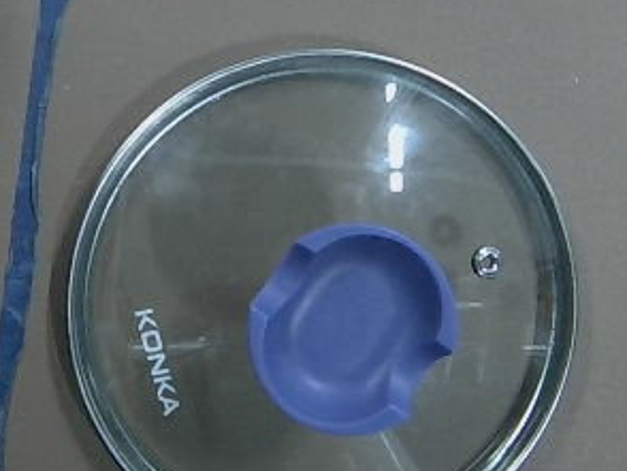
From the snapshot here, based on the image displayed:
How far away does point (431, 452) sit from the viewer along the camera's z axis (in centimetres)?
35.9

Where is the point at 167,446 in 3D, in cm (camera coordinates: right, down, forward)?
(-5.0, 7.2, 34.2)

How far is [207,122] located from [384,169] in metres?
0.06

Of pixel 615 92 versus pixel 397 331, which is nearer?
pixel 397 331

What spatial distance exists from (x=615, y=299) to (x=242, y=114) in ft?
0.48

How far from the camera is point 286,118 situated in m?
0.34

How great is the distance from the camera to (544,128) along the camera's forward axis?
14.00 inches

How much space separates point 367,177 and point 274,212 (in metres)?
0.03

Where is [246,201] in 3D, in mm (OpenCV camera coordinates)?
(-23, -12, 339)

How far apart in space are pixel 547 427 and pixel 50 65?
0.696 ft

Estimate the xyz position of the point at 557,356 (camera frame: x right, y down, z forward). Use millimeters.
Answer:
(84, 41, 361)

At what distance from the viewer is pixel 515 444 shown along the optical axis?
0.36 metres

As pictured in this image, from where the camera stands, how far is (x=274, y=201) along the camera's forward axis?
341 mm

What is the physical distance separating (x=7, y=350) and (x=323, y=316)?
0.11 metres

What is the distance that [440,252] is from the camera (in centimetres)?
35.2

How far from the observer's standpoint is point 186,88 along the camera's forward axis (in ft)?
1.08

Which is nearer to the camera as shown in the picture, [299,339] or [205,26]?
[299,339]

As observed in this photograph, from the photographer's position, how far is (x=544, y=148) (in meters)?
0.36

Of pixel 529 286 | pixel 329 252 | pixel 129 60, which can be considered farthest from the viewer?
pixel 529 286

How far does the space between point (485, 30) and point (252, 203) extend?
0.10 m

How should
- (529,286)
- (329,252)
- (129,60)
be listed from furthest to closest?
(529,286) > (129,60) > (329,252)

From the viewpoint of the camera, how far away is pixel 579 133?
358 millimetres
